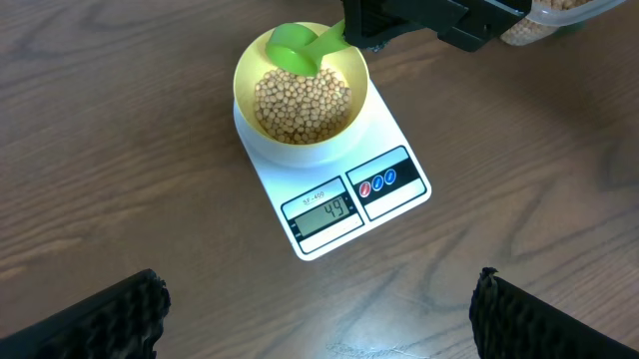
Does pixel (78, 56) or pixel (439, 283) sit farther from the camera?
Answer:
pixel (78, 56)
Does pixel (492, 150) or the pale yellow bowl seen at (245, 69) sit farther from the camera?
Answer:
pixel (492, 150)
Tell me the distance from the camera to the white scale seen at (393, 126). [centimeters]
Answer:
roughly 33.8 centimetres
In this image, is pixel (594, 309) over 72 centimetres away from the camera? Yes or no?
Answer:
no
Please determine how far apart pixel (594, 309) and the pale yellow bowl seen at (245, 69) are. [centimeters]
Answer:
roughly 41.0 centimetres
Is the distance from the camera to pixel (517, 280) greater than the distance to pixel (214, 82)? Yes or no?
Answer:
no
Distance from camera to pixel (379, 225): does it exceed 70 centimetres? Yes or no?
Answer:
no
